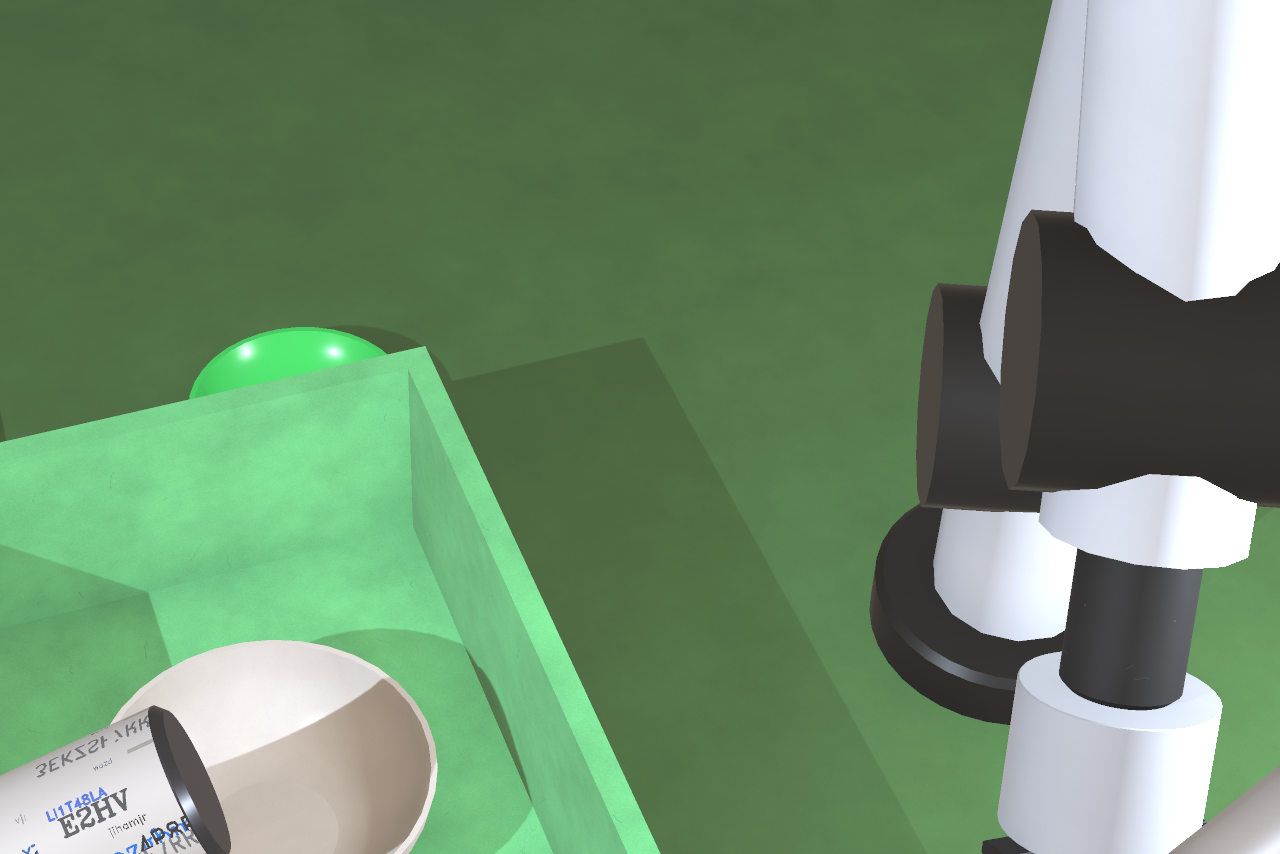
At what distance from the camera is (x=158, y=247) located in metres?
1.534

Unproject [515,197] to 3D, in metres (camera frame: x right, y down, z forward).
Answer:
(-0.076, -0.140, 1.580)

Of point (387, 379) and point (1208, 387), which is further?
point (387, 379)

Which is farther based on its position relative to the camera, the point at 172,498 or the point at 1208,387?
the point at 172,498

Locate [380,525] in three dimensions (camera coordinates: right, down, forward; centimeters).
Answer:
(-13.7, 5.2, 137.0)

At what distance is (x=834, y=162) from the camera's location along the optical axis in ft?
5.302

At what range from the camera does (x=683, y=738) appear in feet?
4.236

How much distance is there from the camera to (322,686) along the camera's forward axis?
1260mm

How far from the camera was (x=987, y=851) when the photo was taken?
102.9 cm

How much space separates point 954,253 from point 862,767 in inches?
15.63

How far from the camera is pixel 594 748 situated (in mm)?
1134

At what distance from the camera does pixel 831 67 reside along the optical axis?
1.685 m

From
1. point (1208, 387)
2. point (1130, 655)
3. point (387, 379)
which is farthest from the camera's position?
point (387, 379)

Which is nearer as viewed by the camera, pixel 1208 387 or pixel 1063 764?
pixel 1208 387

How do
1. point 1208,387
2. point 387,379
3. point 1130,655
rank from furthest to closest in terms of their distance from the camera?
point 387,379, point 1130,655, point 1208,387

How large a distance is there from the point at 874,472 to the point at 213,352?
1.250ft

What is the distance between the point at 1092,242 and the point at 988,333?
0.722ft

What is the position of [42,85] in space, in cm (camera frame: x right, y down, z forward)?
(-37.8, -21.6, 163.8)

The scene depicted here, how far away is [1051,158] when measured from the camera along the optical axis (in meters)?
1.061

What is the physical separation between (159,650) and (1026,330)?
1.757ft

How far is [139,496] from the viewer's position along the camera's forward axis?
4.235ft

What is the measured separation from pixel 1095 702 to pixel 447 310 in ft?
1.960

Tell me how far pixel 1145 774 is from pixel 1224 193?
22.8cm
